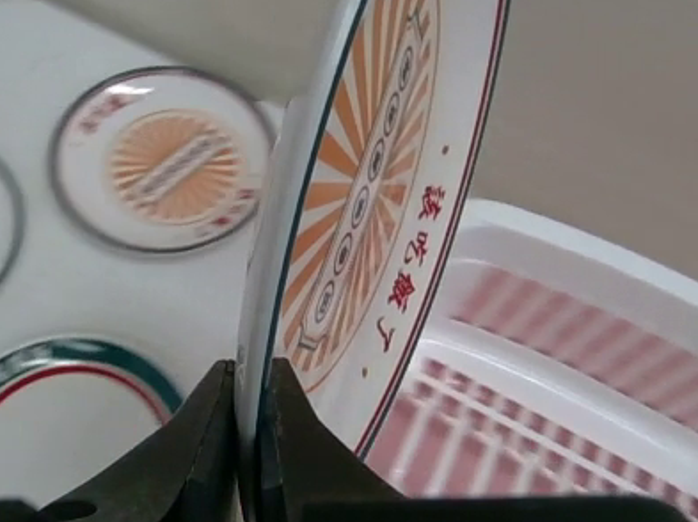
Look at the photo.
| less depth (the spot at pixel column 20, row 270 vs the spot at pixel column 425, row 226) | The spot at pixel column 425, row 226 |
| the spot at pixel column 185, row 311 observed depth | 50.6 centimetres |
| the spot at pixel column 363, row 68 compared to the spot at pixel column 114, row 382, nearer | The spot at pixel column 363, row 68 |
